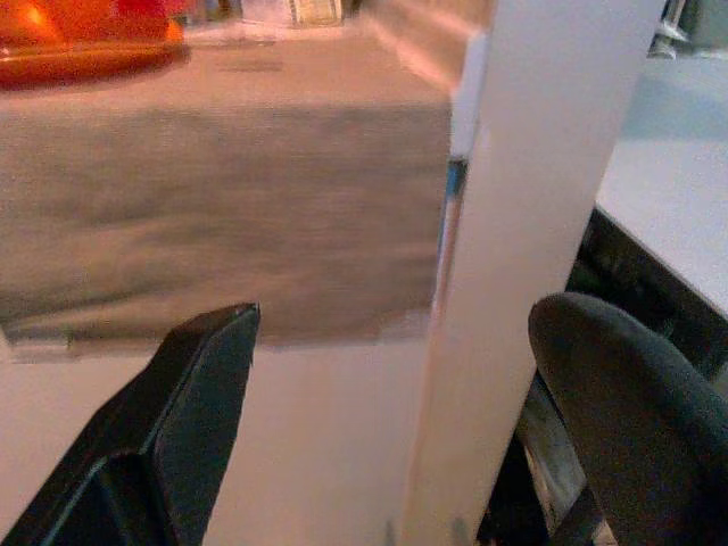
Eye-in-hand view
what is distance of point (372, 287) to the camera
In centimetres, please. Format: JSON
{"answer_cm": 33.9}
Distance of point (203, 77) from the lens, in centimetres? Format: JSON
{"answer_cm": 28.5}
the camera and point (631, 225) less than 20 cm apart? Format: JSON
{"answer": false}
